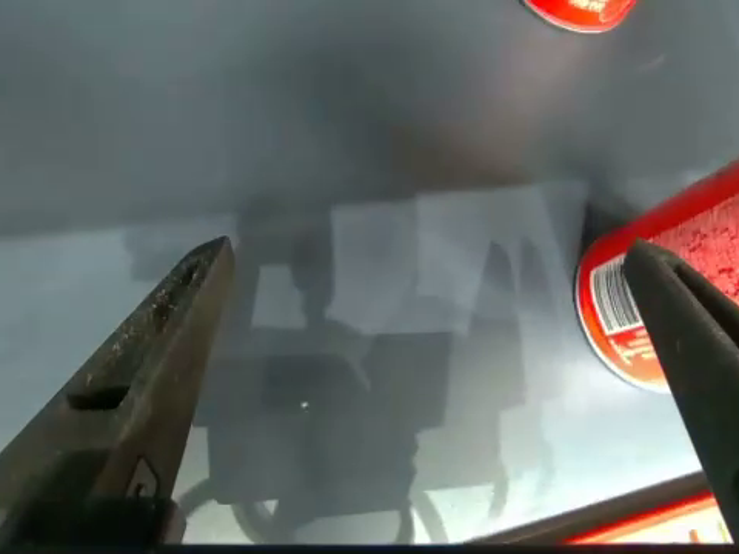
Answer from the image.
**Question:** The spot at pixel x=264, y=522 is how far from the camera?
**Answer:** Roughly 14.3cm.

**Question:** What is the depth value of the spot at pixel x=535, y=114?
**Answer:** Roughly 20.2cm.

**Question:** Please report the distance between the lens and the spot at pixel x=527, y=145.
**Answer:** Roughly 19.7cm.

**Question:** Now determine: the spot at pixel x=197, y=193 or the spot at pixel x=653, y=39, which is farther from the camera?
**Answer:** The spot at pixel x=653, y=39.

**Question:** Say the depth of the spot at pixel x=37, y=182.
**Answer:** Roughly 16.0cm.

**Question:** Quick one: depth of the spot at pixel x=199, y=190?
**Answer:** Roughly 16.8cm.

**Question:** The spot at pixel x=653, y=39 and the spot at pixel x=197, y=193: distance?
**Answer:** Roughly 21.9cm.

